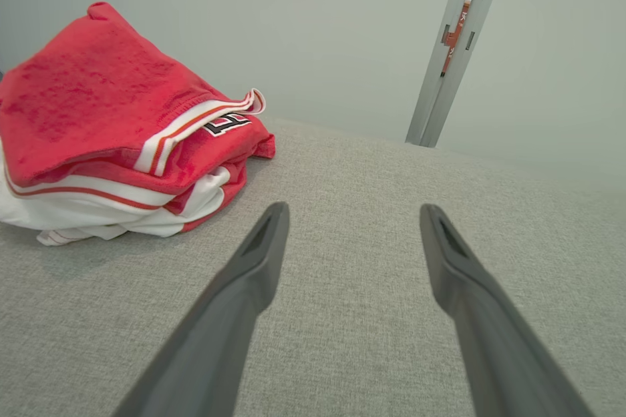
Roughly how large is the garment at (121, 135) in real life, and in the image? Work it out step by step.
Real span ≈ 15.3 cm
Opposite edges: (59, 244), (168, 56)
Apparent span = √((168 − 59)² + (244 − 56)²) = 217 px
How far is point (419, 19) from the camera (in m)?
0.637
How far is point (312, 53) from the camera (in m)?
0.682
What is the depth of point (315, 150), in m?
0.387
